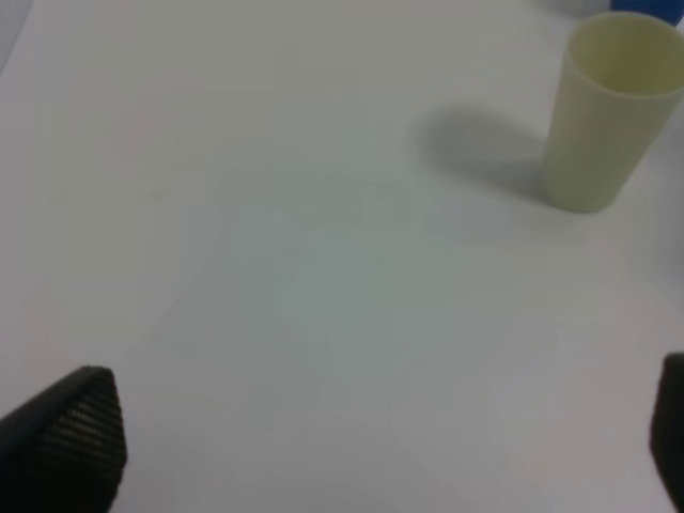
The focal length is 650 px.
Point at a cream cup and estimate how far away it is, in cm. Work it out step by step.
Pixel: (607, 112)
Edges: (556, 102), (663, 124)
Span in the image = sqrt((663 - 556)^2 + (124 - 102)^2) = 109 px
Physical span ≈ 5.7 cm
Depth = focal length * physical span / span in the image = 650 * 5.7 / 109 = 34.0 cm
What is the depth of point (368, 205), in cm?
42.1
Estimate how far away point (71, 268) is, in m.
0.39
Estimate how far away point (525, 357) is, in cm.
35.0
